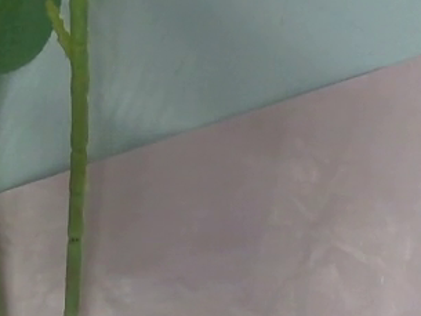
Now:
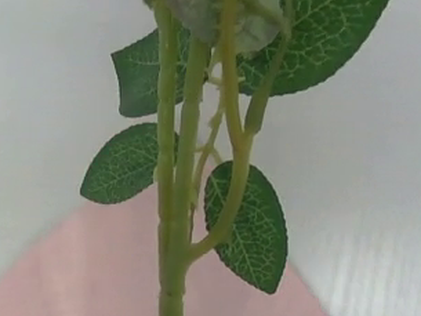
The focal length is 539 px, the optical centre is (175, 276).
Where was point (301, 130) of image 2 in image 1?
out of view
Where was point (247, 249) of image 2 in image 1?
moved
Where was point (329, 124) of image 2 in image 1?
out of view
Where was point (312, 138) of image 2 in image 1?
out of view
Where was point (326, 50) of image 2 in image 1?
moved
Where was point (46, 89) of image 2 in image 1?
out of view
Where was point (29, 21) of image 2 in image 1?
out of view
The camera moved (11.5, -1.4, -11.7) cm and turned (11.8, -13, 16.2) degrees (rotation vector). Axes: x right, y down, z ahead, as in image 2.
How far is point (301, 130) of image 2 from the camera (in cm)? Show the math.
Same point in image 1: out of view, so can't triangulate
Estimated depth: about 24.9 cm
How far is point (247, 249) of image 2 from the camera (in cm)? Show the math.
Same point in image 1: it moved, so can't triangulate
Estimated depth: about 14.0 cm
